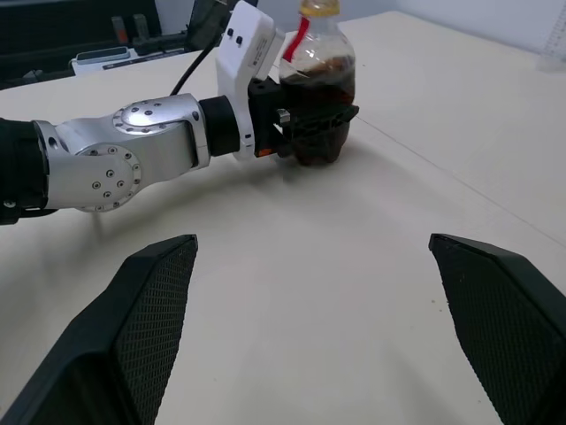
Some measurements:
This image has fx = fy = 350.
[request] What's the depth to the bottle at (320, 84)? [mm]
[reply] About 303 mm.
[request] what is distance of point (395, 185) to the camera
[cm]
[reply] About 34 cm.
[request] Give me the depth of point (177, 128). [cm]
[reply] About 27 cm.
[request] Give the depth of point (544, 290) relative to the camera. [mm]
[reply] About 65 mm.
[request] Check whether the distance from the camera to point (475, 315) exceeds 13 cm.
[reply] No.
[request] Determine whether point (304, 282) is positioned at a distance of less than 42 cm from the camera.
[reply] Yes.
